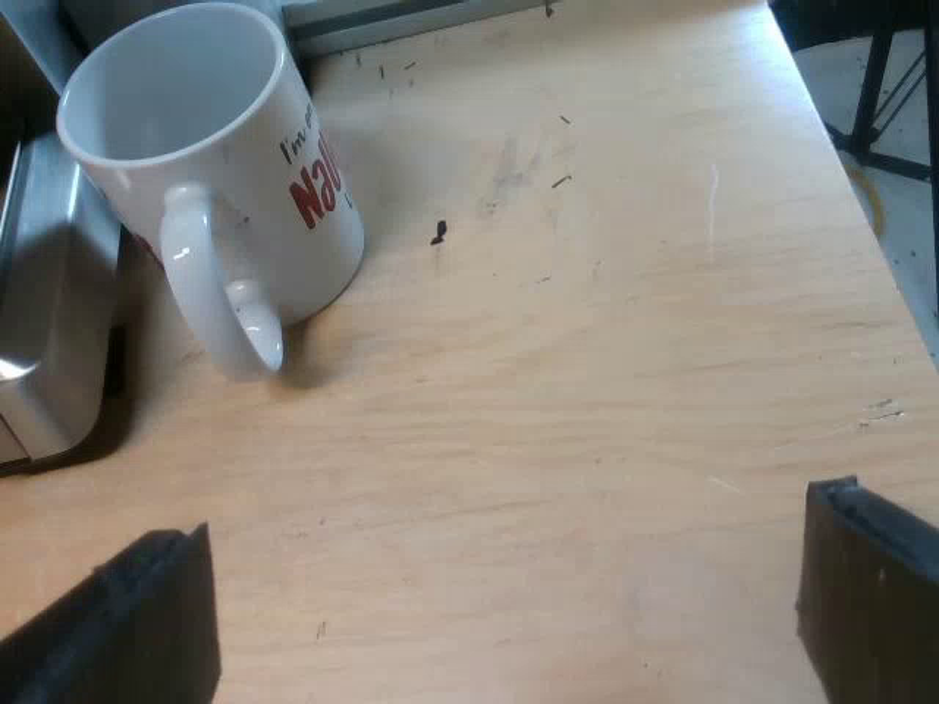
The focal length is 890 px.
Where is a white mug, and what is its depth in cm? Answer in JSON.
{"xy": [187, 116], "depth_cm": 34.8}
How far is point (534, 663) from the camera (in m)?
0.270
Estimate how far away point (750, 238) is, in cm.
34.1
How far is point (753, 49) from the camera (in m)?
0.395
